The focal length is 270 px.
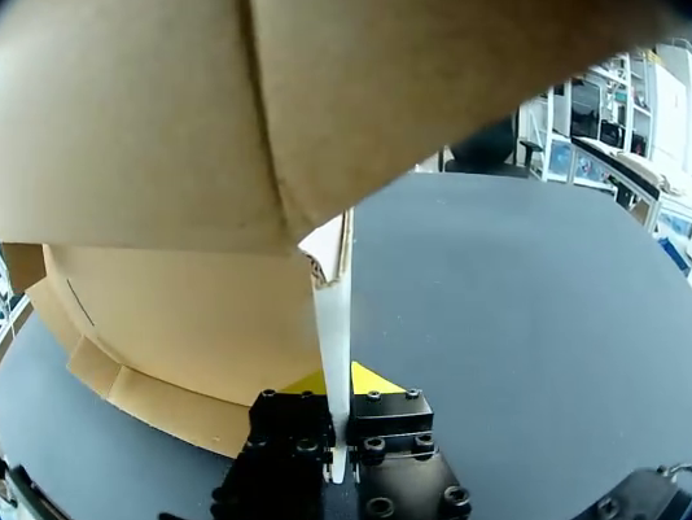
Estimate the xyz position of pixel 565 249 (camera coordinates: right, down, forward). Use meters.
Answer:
(0.255, -0.015, 0.241)

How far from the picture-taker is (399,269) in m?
0.252

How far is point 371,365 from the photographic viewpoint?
0.173m

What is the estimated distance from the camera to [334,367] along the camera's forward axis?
0.220 feet

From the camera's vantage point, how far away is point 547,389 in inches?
5.04

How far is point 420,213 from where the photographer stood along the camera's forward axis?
0.339m

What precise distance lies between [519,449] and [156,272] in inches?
8.14

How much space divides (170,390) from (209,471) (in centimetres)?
6.3

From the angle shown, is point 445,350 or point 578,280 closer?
point 445,350

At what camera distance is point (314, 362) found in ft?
0.349

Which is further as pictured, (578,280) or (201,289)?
(578,280)

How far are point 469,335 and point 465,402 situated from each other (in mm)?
55

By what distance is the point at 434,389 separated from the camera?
0.493ft

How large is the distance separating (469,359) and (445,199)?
0.867 ft

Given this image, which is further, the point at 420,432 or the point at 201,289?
the point at 201,289

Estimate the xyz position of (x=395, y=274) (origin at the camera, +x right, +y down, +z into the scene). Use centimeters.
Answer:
(4.6, 1.3, 24.8)

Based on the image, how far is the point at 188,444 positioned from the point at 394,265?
0.232 meters

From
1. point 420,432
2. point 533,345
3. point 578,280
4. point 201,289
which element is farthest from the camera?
point 578,280

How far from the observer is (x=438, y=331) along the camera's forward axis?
0.188 meters

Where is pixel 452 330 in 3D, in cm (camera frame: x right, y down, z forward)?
(7.9, 5.1, 18.6)

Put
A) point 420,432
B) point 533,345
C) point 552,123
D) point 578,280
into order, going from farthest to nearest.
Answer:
point 552,123 → point 578,280 → point 533,345 → point 420,432

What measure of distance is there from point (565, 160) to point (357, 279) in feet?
9.435

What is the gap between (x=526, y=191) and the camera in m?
0.374
